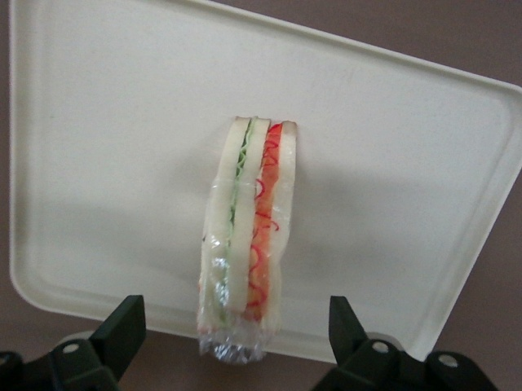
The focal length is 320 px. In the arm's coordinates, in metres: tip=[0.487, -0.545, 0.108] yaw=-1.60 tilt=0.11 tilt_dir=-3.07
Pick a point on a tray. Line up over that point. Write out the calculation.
Tray: pixel (129, 89)
Going straight down, the gripper lands at: (241, 280)
Error right in the picture ≈ -0.082 m
Error up in the picture ≈ 0.112 m
Picture right, in the arm's axes = (cos(yaw), sin(yaw)) = (cos(-1.60), sin(-1.60)) = (-0.029, -1.000)
Picture up, in the arm's axes = (-sin(yaw), cos(yaw)) = (1.000, -0.029)
Move = error right × picture right + error up × picture up = -0.082 × (-0.029, -1.000) + 0.112 × (1.000, -0.029) = (0.114, 0.079) m
Target = tip + move = (0.487, -0.545) + (0.114, 0.079) = (0.601, -0.466) m
Length of the move = √(0.114² + 0.079²) = 0.139 m
Lined up before moving (within 0.02 m)? 0.139 ≥ 0.02, so no
